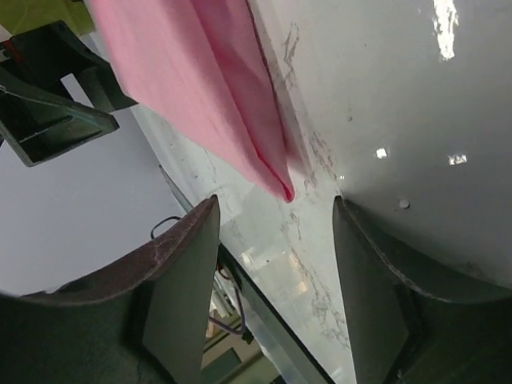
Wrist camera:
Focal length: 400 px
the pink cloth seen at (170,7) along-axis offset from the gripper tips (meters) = 0.036
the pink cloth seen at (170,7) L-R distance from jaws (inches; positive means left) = 1.3
